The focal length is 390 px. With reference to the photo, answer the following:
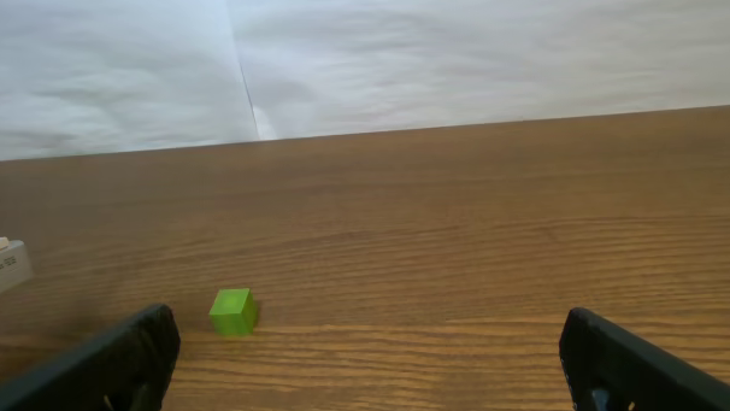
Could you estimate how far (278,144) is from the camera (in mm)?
639

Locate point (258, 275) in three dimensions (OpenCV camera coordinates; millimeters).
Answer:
(-102, 67, 377)

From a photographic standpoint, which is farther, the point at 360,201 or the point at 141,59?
the point at 141,59

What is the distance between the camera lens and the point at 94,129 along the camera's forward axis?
66.9 centimetres

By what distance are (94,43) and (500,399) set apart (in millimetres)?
701

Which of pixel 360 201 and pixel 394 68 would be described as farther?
pixel 394 68

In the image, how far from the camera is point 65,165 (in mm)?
661

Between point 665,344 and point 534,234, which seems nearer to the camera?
point 665,344

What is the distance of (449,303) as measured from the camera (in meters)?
0.322

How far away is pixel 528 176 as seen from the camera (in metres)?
0.473

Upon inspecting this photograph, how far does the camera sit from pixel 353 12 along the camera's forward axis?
1.780ft

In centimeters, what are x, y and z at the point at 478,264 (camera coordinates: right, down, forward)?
(10.4, 5.4, 35.6)

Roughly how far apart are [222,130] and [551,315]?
0.561m

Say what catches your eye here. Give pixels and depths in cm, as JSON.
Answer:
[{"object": "creased white backdrop", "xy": [466, 58], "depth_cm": 56.8}]

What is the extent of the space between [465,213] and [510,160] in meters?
0.138

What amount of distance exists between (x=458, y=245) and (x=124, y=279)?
1.096 ft

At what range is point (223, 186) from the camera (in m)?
0.536

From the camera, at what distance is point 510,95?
0.595 m
